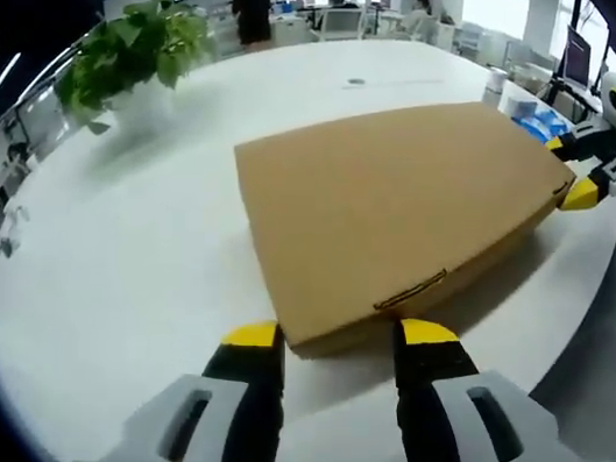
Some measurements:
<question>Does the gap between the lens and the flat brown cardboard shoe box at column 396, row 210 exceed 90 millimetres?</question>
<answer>yep</answer>
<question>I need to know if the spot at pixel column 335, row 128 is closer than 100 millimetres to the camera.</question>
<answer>nope</answer>
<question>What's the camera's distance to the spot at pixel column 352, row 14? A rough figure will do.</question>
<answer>approx. 1770 millimetres</answer>
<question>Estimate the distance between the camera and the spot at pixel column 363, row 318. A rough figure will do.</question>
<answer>approx. 98 millimetres</answer>
